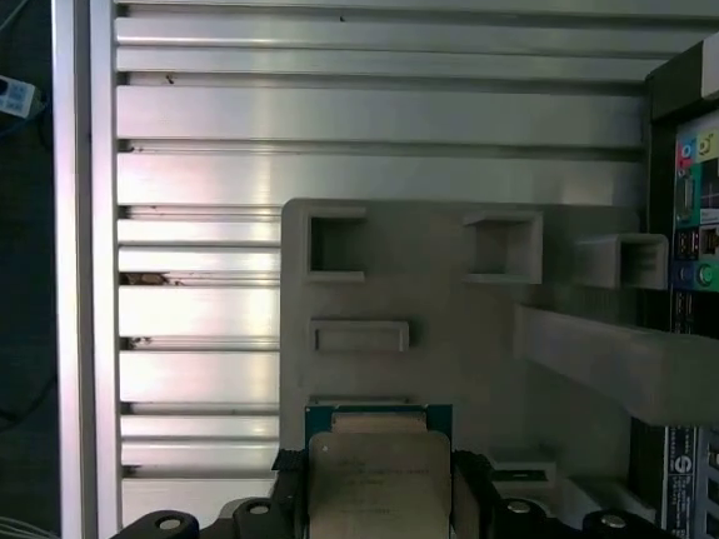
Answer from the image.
the camera and the spot at (608,447) less than 0.13 m apart?
Answer: nope
When you look at this photo, can you tell me which of the two, the spot at (145,532) or the spot at (657,414), is positioned farther away from the camera that took it?
Answer: The spot at (657,414) is further away.
What distance separates the spot at (632,198) from the camera?
Answer: Maybe 0.305 m.
what is distance of the spot at (345,81) to the camera
Answer: Estimated at 0.296 m.
How far from the spot at (243,215) is the spot at (145,532)?
Answer: Best guess: 0.220 m.
Distance of the spot at (243,215) from the lens?
Answer: 0.294 m, roughly.
